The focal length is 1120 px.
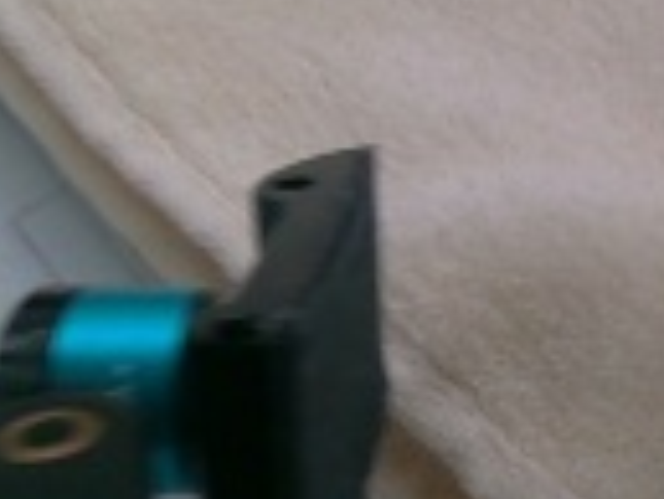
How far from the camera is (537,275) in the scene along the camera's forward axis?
0.10m

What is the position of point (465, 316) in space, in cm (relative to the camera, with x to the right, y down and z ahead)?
(1.2, 0.6, 9.8)

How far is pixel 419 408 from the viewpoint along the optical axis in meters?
0.10

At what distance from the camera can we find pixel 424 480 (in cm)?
9.6

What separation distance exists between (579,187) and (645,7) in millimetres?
49

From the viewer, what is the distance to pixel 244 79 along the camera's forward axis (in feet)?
0.46

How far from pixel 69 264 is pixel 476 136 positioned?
0.06 meters

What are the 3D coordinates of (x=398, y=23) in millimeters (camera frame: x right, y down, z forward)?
(9, -30, 148)

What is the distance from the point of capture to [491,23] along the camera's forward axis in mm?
149

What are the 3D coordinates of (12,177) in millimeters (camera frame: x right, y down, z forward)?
(-42, -10, 159)

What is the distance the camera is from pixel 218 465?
0.08 metres

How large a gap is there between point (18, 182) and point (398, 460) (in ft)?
0.27

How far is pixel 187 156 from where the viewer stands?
0.12m

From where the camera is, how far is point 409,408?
0.10 meters

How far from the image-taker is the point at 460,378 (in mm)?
96
